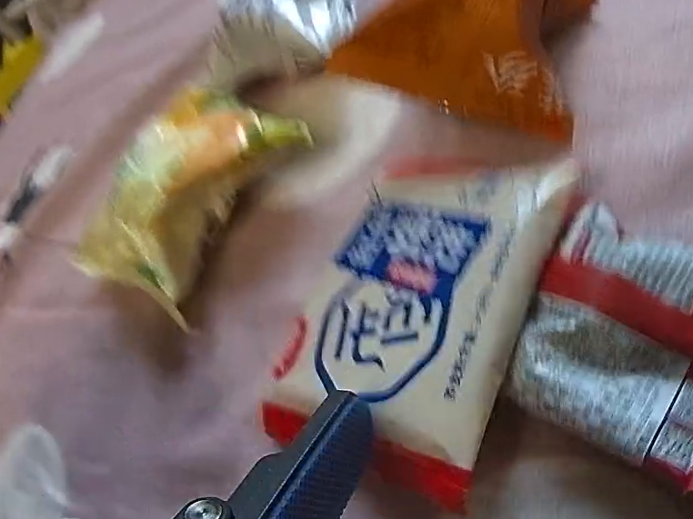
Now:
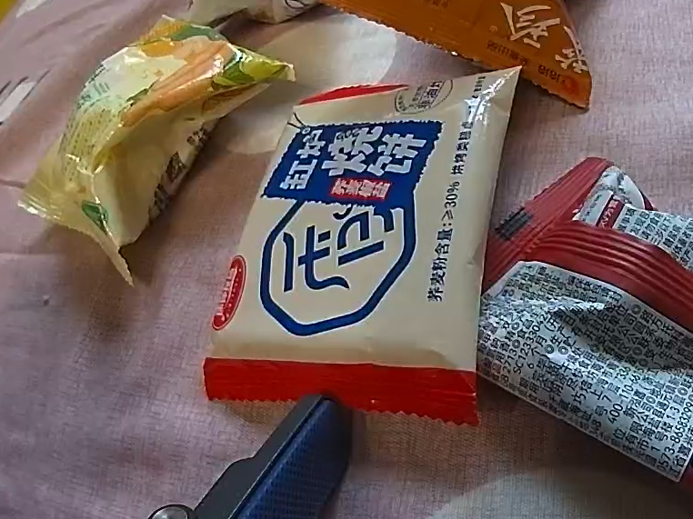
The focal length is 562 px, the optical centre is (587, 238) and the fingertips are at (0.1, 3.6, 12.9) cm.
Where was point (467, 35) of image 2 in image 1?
[456, 89]
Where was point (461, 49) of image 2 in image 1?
[452, 101]
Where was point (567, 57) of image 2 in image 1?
[549, 102]
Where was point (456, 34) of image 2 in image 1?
[446, 88]
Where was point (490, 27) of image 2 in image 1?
[476, 81]
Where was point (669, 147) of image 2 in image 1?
[643, 174]
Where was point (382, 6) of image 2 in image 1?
[380, 70]
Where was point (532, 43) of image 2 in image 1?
[515, 93]
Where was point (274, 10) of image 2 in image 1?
[286, 71]
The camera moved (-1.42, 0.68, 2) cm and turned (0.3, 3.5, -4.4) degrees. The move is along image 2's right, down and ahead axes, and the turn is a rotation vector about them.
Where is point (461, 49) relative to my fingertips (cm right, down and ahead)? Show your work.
Same point in image 1: (452, 101)
Lens distortion: too large to triangulate
Depth by eye ≈ 14.5 cm
Right of the camera ≈ -3.4 cm
Down from the camera ≈ -5.2 cm
From the fingertips = (right, down, depth) − fingertips = (-3.4, -5.2, 14.5) − (0.1, 3.6, 12.9) = (-3.5, -8.8, 1.6) cm
Between the fingers? no
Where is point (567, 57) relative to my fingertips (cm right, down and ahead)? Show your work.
Same point in image 1: (549, 102)
Lens distortion: small
Corrected for the turn = (549, 102) rotated by (-0.3, -3.5, 4.4) degrees = (525, 101)
Disparity in y = 101 − 57 = 44 px
Pixels from centre = 101 − 238 = -137 px
Depth = (focal length × move down − pixels from centre × move ahead) ÷ disparity = (562 × 0.68 − (-137) × 2) ÷ 44 = (382.16 − (-274)) ÷ 44 = 656.16 ÷ 44 = 14.9 cm
Right of the camera ≈ -0.5 cm
Down from the camera ≈ -5.0 cm
From the fingertips = (right, down, depth) − fingertips = (-0.5, -5.0, 14.9) − (0.1, 3.6, 12.9) = (-0.6, -8.6, 2.0) cm
Between the fingers? no
